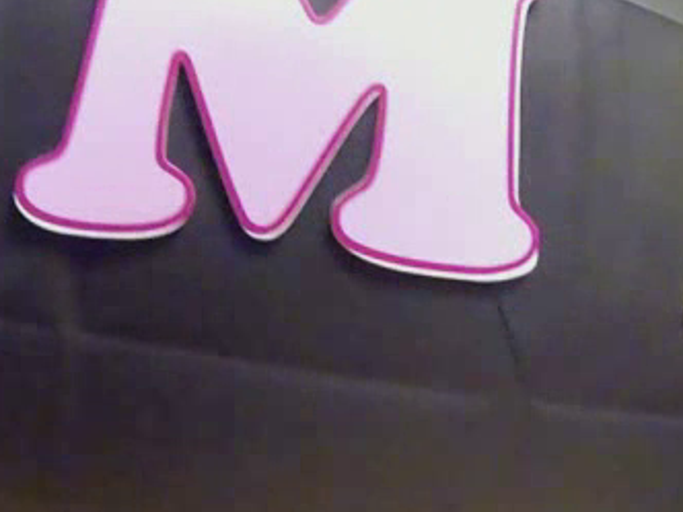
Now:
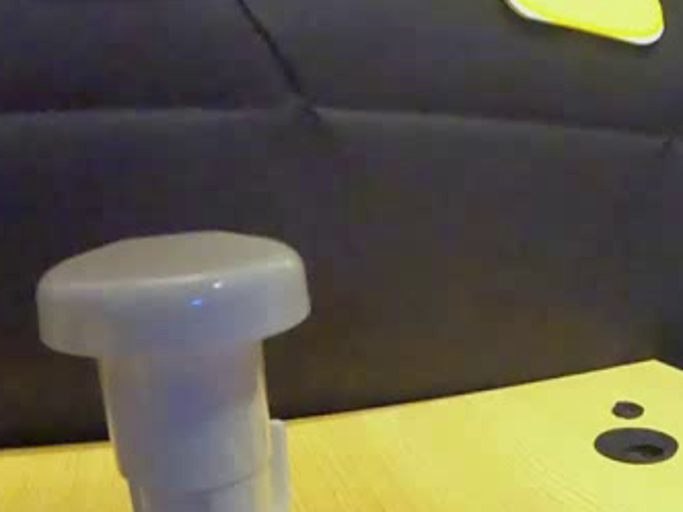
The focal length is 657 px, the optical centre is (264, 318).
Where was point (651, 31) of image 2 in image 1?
out of view
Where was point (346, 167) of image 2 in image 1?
[543, 442]
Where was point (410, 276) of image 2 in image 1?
out of view
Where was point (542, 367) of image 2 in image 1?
out of view
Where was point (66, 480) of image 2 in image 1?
out of view
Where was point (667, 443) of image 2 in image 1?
out of view
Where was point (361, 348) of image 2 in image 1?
out of view
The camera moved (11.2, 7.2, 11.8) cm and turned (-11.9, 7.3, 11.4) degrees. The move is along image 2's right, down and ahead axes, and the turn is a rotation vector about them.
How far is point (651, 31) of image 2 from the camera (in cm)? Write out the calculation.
Same point in image 1: out of view, so can't triangulate
Depth ≈ 39.6 cm
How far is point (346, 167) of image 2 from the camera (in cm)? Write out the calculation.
Same point in image 1: (543, 442)
Lens distortion: too large to triangulate
Depth ≈ 38.3 cm
